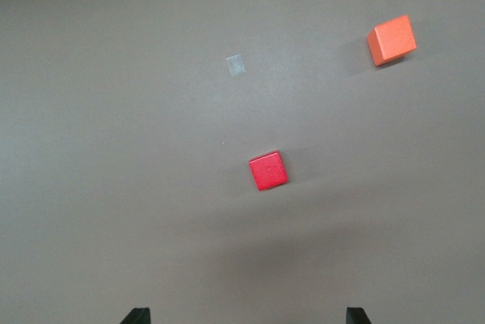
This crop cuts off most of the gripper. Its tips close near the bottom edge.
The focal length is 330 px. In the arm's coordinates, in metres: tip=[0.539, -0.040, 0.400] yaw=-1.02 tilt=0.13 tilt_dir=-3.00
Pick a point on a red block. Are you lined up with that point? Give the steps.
Red block: pixel (268, 169)
Going straight down, the gripper lands at: (274, 182)
Gap right in the image ≈ -0.010 m
Gap up in the image ≈ 0.020 m
Image right, in the arm's axes = (cos(yaw), sin(yaw)) = (cos(-1.02), sin(-1.02)) = (0.523, -0.852)
Image up, in the arm's axes = (-sin(yaw), cos(yaw)) = (0.852, 0.523)
Move = gap right × image right + gap up × image up = -0.010 × (0.523, -0.852) + 0.020 × (0.852, 0.523) = (0.012, 0.019) m
Target = tip + move = (0.539, -0.040) + (0.012, 0.019) = (0.551, -0.021) m
Length of the move = √(0.012² + 0.019²) = 0.022 m
Lined up (within 0.02 m)? 0.022 ≥ 0.02, so no
